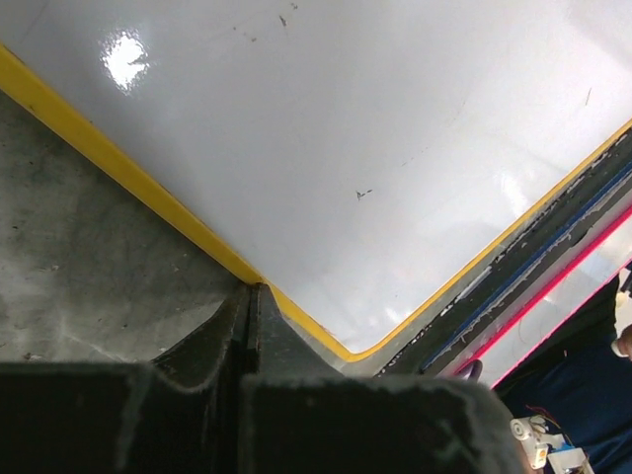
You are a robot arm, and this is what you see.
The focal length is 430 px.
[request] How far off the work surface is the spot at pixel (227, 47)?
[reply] ~0.000 m.
